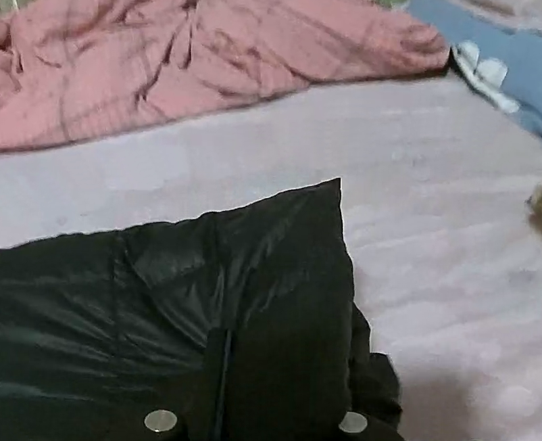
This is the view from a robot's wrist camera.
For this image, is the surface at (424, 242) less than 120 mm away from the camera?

No.

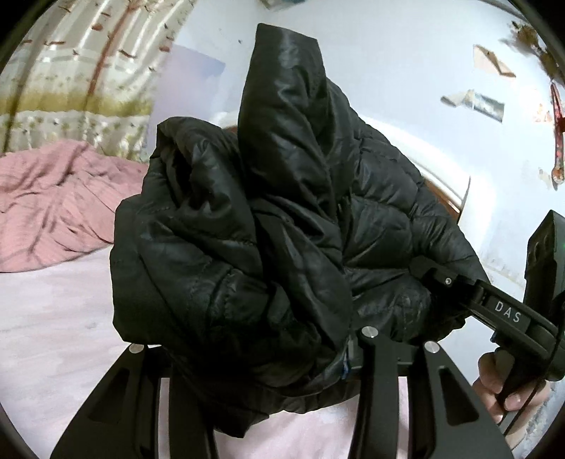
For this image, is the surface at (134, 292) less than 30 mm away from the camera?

No.

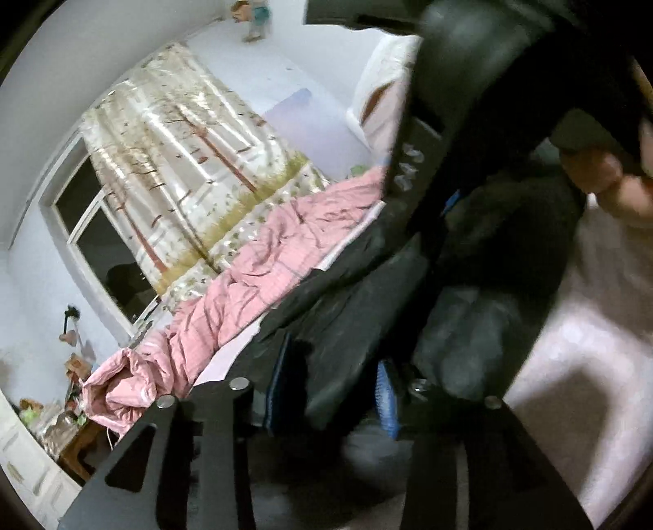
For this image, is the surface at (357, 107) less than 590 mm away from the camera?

No.

